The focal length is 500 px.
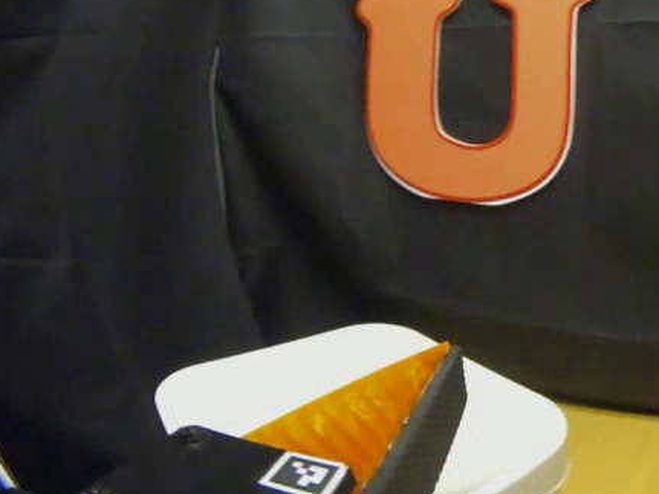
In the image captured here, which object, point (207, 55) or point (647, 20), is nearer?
point (647, 20)

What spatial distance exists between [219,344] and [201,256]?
0.546 feet

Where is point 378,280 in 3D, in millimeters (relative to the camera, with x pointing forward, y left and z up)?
(638, -62, -48)

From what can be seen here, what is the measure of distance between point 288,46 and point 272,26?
0.155 feet

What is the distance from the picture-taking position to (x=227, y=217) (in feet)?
2.565

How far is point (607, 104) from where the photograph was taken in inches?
14.84

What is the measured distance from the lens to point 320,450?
0.341 feet

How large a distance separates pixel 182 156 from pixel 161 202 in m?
0.084

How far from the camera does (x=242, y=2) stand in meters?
0.656

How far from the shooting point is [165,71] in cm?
68.8

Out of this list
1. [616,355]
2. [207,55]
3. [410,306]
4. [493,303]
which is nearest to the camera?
[616,355]

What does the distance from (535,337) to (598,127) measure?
27.8cm

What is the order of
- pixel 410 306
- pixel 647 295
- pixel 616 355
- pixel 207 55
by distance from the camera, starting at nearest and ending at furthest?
pixel 647 295, pixel 616 355, pixel 410 306, pixel 207 55

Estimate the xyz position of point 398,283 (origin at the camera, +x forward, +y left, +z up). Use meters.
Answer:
(0.622, -0.086, -0.052)

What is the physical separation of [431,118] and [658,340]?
36.7 cm

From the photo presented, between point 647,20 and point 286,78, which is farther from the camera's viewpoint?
point 286,78

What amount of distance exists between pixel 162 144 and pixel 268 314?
0.339m

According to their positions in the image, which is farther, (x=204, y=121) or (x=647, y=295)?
(x=204, y=121)

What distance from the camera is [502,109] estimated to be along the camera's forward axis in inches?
18.05

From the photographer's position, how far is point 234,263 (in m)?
0.802

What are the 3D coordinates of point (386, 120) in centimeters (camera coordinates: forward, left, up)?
(55.9, -6.3, 16.7)

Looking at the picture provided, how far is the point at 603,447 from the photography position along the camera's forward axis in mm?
478

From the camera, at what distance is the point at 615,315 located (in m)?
0.435
